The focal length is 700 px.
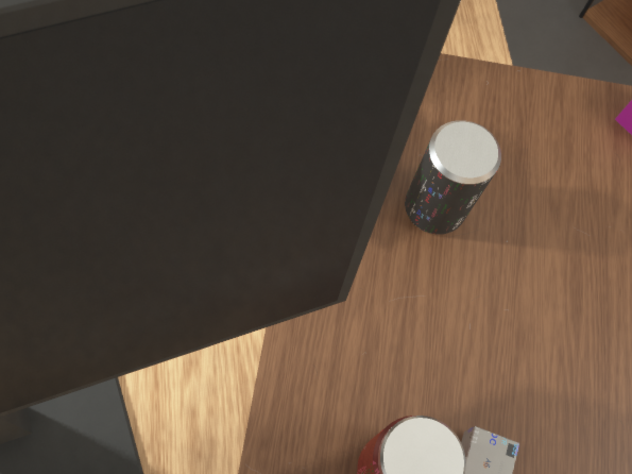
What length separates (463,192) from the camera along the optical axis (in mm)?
642

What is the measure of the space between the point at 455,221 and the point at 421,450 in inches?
9.98

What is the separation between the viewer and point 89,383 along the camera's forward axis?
1.651 ft

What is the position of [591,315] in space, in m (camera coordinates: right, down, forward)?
(0.277, 0.079, 0.714)

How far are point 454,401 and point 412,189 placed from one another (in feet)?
0.69

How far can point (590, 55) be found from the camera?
5.293 feet

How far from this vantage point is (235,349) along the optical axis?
26.45 inches

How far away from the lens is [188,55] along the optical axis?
0.22 m

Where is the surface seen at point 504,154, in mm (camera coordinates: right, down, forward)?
(207, -91, 780)

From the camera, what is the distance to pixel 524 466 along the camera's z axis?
0.65 m

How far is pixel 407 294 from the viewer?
70.6cm

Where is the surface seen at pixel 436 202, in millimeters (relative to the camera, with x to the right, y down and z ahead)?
(114, -33, 671)

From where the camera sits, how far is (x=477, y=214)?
0.75 m

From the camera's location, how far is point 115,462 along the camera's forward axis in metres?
0.61

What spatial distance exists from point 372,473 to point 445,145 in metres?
0.29
